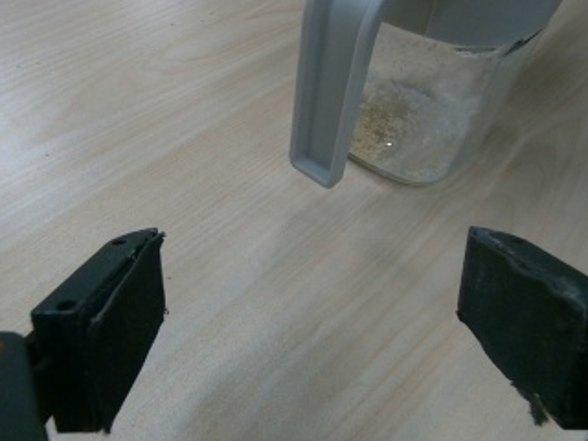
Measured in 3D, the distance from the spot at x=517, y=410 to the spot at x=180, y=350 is 11 centimeters.
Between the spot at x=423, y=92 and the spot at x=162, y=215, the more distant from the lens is the spot at x=162, y=215.
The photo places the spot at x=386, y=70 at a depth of 15 centimeters.
